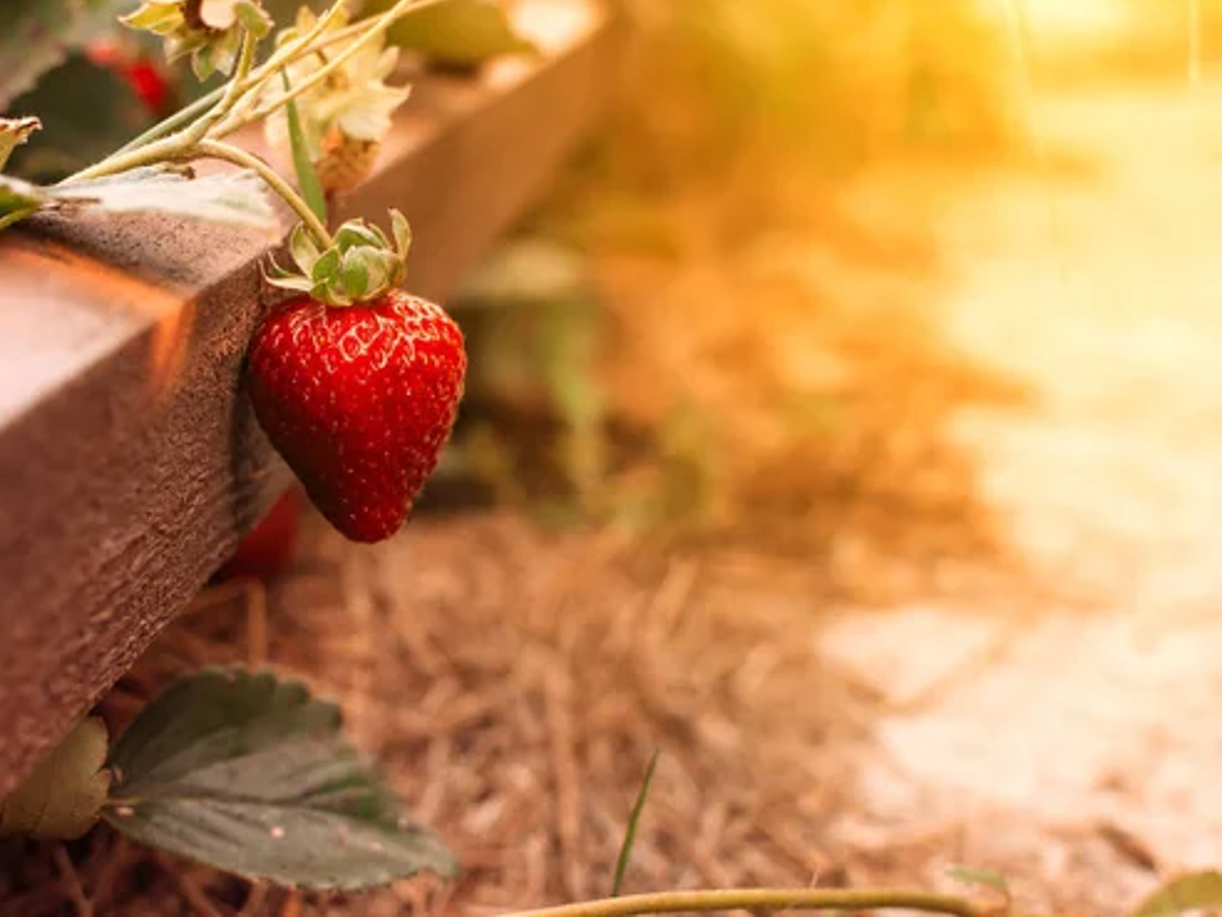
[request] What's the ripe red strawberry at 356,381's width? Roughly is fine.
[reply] approximately 3 centimetres
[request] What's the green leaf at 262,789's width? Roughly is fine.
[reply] approximately 3 centimetres
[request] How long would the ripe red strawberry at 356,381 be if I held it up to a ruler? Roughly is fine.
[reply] approximately 5 centimetres
